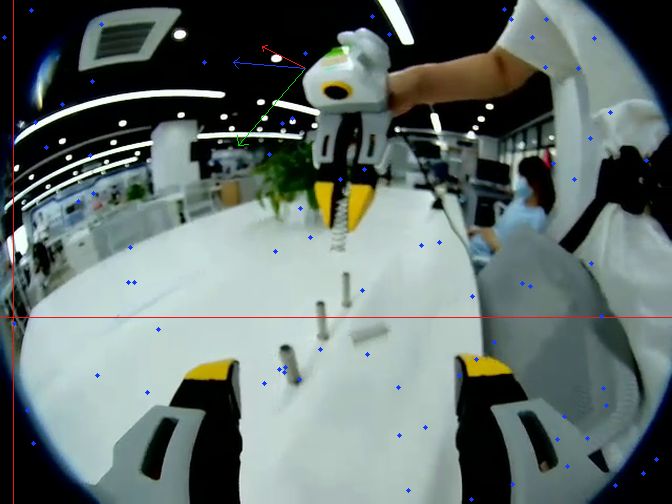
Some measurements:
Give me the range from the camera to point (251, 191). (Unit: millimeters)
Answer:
4055
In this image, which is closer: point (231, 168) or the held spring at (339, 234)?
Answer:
held spring at (339, 234)
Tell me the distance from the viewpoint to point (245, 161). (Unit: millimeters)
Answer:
5235
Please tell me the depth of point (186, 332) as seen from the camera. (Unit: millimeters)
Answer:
269
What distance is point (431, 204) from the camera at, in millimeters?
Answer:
1144
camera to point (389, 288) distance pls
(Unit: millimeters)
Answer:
397
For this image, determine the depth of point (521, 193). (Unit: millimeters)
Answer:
845
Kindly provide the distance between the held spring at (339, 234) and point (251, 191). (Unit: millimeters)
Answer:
4431
